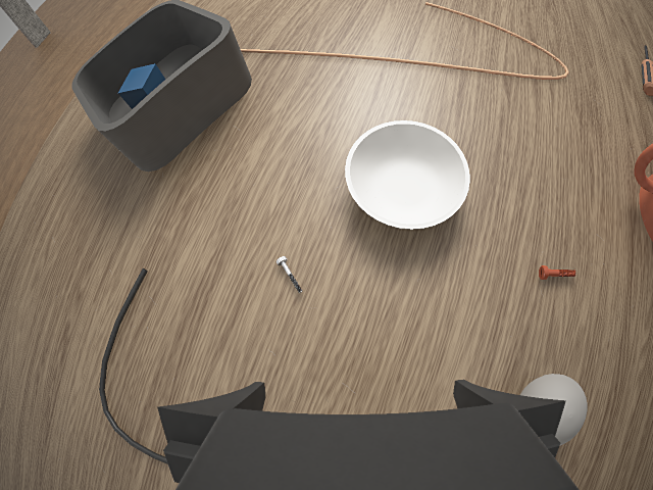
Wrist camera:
Which is the more faraway one, point (562, 49) or the ball at (561, 391)? Point (562, 49)
So how far is the bowl at (407, 175) from the bolt at (283, 262) (millimeters)? 104 mm
please estimate depth for the bolt at (283, 262)
(in millimeters) 217 mm
Give me the depth of point (362, 330). (in millimeters) 203 mm
